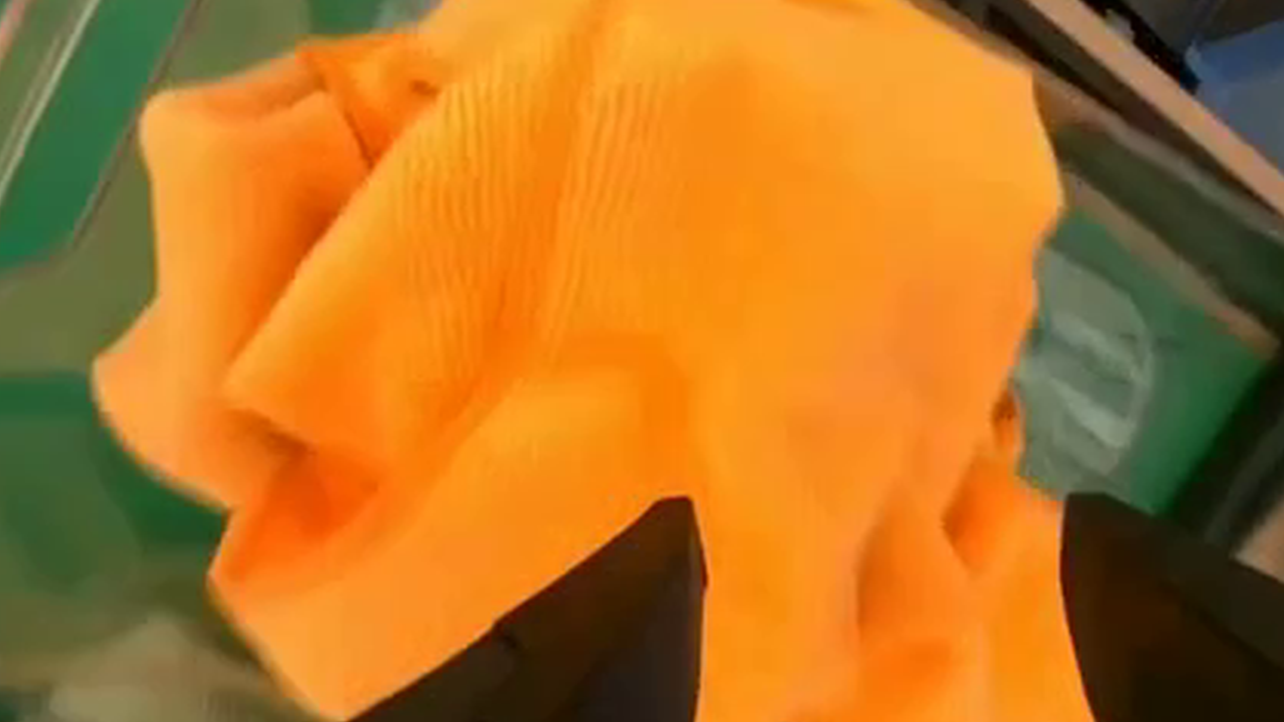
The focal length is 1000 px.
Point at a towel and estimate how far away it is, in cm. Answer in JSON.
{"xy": [634, 299], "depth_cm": 14.3}
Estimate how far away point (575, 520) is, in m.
0.14
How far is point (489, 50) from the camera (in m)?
0.14
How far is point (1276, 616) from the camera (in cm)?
7.5
